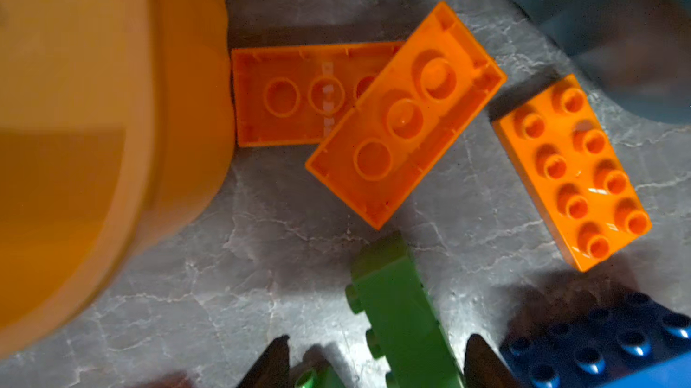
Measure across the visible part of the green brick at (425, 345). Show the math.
Actual size ≈ 2.0 cm
Edges: (388, 362), (446, 337)
Size in pixels = √((446 - 388)² + (362 - 337)²) = 63 px
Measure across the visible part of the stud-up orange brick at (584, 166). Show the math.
Actual size ≈ 3.4 cm
Edges: (531, 196), (614, 151)
Size in pixels = √((614 - 531)² + (196 - 151)²) = 94 px
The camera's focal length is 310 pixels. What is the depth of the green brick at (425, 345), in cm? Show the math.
Distance from the camera = focal length × actual size / size in pixels = 310 × 2.0 / 63 = 9.8 cm
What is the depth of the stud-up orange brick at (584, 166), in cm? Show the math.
Distance from the camera = focal length × actual size / size in pixels = 310 × 3.4 / 94 = 11.2 cm
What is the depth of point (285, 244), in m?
0.128
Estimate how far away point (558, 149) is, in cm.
11.6
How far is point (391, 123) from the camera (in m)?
0.104
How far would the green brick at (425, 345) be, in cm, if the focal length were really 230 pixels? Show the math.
Distance from the camera = focal length × actual size / size in pixels = 230 × 2.0 / 63 = 7.3 cm
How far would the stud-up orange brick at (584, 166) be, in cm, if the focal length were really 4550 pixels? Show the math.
Distance from the camera = focal length × actual size / size in pixels = 4550 × 3.4 / 94 = 164.6 cm
